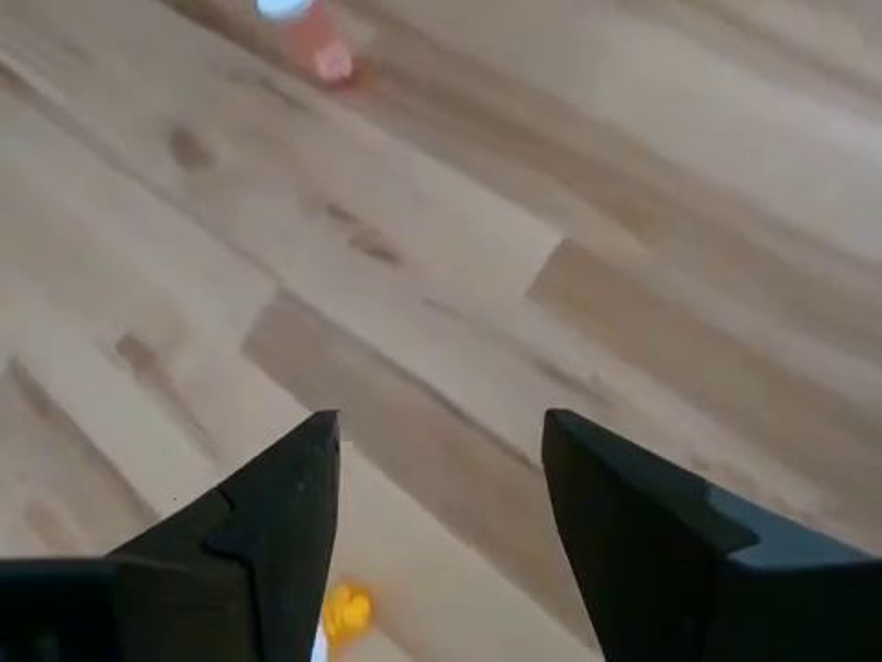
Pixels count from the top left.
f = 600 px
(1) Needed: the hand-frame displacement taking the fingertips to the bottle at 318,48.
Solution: Left 0.048 m, then up 0.083 m, then forward 0.227 m
